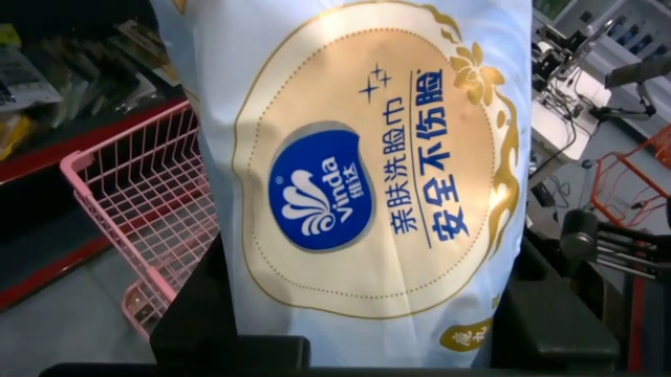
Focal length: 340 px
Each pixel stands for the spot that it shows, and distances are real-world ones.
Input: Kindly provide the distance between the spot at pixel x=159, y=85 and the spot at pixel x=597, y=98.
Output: 1.69 m
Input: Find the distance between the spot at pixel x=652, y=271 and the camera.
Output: 1.31 m
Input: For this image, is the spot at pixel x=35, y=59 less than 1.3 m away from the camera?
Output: Yep
